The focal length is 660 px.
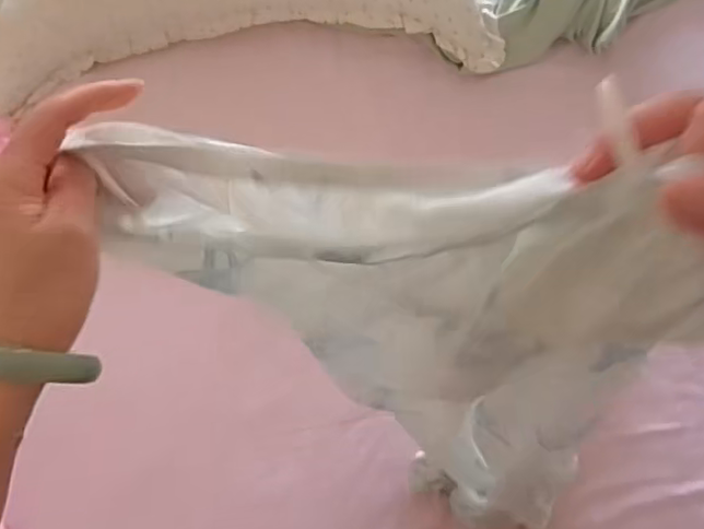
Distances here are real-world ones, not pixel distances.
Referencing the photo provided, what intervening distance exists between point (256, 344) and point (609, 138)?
69.7cm

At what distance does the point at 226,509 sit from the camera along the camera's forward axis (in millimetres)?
893

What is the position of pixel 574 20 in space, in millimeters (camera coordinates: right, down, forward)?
(343, -376, 951)

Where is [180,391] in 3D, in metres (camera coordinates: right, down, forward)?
(-0.214, 0.152, 0.890)

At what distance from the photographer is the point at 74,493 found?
2.888 feet

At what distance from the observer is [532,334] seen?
13.34 inches

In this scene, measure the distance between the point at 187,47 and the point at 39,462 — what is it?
0.608 m

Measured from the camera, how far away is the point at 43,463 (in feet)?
2.862

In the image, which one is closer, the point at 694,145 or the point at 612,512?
the point at 694,145

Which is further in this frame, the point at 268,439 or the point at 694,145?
the point at 268,439

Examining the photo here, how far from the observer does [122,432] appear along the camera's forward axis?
0.883 metres

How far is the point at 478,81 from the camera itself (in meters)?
0.983

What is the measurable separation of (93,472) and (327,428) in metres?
0.286

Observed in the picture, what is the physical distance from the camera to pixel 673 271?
0.818 feet

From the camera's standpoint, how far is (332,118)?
1.038m

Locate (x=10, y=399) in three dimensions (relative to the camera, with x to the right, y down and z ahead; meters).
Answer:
(-0.142, 0.053, 0.299)

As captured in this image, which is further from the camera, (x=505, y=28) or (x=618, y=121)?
(x=505, y=28)

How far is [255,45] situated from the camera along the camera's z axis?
3.404 feet

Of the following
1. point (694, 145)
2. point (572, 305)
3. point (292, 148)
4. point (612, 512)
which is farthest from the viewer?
point (292, 148)

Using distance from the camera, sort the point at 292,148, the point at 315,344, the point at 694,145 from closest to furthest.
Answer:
the point at 694,145 < the point at 315,344 < the point at 292,148

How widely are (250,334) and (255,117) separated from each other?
0.359m

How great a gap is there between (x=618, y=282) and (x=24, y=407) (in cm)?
25.5

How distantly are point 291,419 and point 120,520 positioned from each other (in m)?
0.233
